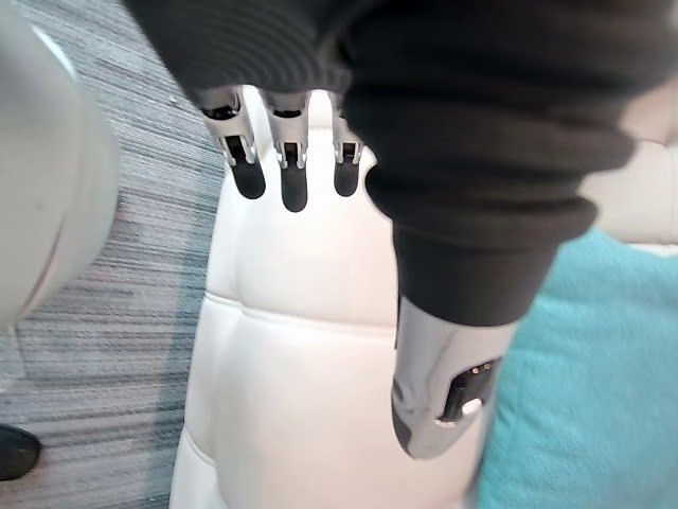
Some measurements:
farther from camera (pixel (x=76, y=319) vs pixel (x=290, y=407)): Pixel (x=76, y=319).
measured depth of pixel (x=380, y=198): 6.2 centimetres.
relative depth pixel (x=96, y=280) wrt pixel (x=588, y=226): 45.0 centimetres.
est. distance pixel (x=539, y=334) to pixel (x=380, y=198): 37.6 centimetres.
